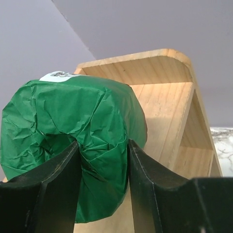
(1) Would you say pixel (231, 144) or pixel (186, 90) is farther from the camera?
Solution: pixel (231, 144)
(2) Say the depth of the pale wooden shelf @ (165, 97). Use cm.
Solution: 27.5
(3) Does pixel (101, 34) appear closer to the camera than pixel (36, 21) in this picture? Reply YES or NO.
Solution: NO
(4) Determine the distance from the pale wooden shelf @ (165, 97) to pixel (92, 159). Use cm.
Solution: 18.3
